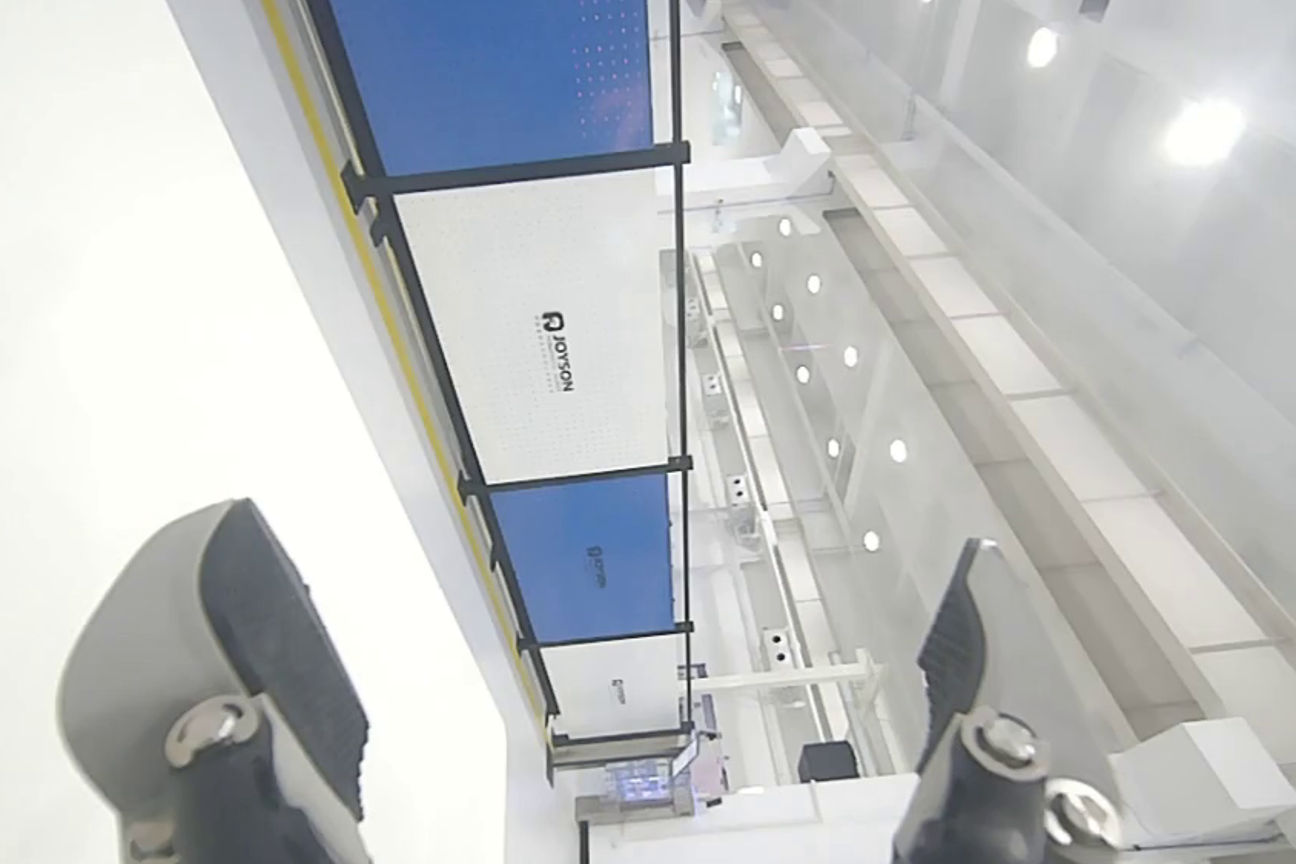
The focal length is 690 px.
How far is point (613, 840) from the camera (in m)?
4.639
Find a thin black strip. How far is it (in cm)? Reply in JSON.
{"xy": [363, 186], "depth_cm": 196.4}
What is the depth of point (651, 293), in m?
2.241
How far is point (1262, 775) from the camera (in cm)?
281.3
